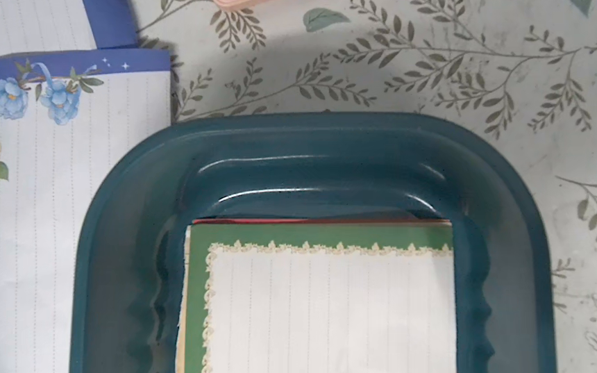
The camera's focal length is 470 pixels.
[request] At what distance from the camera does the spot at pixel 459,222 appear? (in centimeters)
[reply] 21.1 cm
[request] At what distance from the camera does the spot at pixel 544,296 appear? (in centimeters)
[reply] 15.0 cm
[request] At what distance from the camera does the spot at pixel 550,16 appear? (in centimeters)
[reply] 22.7 cm
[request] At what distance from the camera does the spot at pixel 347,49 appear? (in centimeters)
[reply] 23.8 cm
